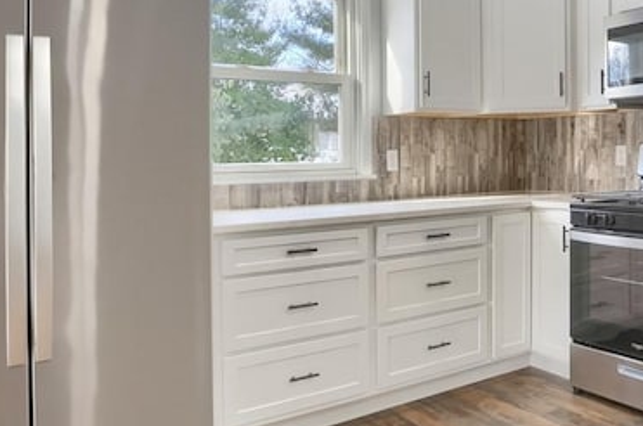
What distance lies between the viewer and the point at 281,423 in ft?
8.99

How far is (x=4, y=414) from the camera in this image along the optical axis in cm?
190

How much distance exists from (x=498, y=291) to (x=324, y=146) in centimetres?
118

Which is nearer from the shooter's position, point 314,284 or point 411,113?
point 314,284

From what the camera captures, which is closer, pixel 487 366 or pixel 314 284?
pixel 314 284

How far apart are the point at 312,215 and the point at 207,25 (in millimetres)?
942

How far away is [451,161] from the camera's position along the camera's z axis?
3.83 metres

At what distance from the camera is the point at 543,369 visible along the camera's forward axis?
3366 millimetres

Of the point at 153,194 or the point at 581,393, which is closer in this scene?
the point at 153,194

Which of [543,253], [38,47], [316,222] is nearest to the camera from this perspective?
[38,47]

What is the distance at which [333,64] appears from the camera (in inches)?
138

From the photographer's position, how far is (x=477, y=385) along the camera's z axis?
323 centimetres

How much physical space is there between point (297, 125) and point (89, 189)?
1599 millimetres

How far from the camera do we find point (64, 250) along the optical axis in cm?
193

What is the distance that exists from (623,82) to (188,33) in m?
2.12

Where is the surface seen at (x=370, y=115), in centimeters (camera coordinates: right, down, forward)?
(27, -54, 354)

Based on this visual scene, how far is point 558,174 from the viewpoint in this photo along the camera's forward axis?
151 inches

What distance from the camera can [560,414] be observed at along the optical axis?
2.81 meters

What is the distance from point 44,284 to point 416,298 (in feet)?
5.32

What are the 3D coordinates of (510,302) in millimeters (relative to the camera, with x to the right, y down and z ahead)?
(966, 457, 3276)

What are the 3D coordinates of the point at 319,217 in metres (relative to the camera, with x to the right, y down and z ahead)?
(0.00, 0.02, 2.67)

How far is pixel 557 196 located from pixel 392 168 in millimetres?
913

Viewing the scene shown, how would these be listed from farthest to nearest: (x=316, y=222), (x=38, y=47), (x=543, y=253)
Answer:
(x=543, y=253), (x=316, y=222), (x=38, y=47)
